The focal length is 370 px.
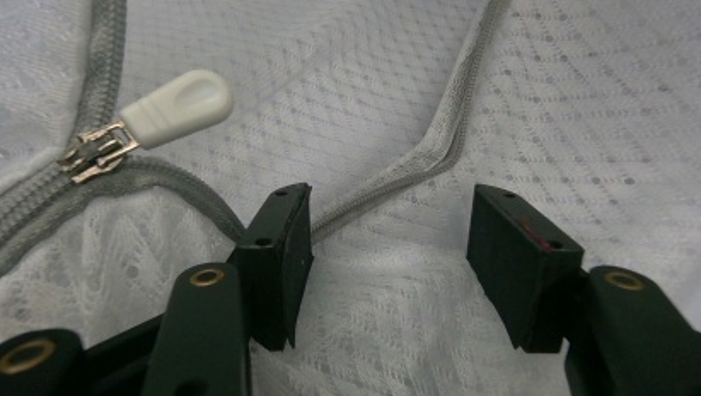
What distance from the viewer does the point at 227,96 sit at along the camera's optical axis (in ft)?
0.23

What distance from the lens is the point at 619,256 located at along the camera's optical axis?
10.7 cm

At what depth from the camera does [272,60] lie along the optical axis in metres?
0.14

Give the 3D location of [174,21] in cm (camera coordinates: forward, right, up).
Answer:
(16.6, -7.9, 8.0)

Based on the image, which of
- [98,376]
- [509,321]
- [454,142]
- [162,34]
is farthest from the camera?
[162,34]

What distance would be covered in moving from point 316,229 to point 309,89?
2.31 inches

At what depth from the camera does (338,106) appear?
13.5 centimetres

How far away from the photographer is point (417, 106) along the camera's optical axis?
0.14 m

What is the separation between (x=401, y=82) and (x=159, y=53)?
0.10m

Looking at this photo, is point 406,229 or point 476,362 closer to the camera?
point 476,362

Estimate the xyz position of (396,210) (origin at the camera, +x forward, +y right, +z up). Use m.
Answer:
(0.115, 0.014, -0.004)

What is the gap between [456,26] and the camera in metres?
0.15

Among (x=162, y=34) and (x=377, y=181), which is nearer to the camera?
(x=377, y=181)

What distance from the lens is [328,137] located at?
13.0 cm

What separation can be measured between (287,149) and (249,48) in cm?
5.4

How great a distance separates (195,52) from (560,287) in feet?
0.51

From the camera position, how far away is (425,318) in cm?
9.8

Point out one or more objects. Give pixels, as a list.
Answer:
- white mesh bag (590, 101)
